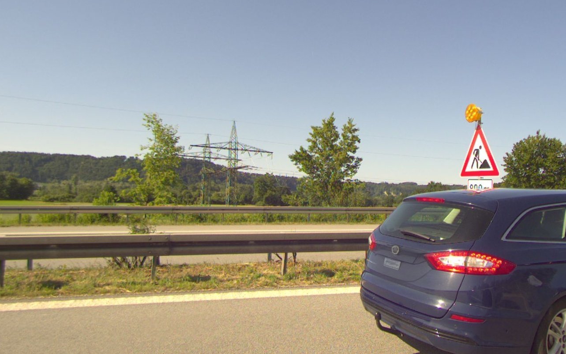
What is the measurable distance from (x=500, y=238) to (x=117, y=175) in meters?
22.1

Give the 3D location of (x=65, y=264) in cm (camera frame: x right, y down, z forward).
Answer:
(-398, 155, 822)

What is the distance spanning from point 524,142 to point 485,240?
37.5 m

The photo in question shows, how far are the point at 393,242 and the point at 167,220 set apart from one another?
16.6 meters

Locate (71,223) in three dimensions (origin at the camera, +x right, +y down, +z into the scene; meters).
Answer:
(-8.17, 1.74, 17.38)

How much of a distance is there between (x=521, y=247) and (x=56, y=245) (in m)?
5.57

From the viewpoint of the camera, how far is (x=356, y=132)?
27.7m

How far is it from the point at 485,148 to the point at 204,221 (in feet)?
42.7

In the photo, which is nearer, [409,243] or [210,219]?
[409,243]

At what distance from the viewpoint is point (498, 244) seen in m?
3.20

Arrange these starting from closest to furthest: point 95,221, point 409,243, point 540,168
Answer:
point 409,243 < point 95,221 < point 540,168

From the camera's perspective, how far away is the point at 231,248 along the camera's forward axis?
254 inches

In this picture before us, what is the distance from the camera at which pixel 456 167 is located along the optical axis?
880 cm

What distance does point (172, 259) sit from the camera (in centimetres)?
971

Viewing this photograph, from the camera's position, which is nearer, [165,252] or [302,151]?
[165,252]

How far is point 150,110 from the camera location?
77.0 feet

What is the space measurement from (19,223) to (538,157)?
3640 cm

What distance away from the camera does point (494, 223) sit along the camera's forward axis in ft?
11.0

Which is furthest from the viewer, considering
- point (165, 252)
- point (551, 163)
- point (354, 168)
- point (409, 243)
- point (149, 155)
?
point (551, 163)

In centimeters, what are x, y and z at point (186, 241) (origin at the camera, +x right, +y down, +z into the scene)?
(-138, 90, 634)

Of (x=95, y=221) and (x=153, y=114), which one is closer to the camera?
(x=95, y=221)

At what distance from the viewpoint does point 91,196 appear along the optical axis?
2116 cm

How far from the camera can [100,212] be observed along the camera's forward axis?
835 inches
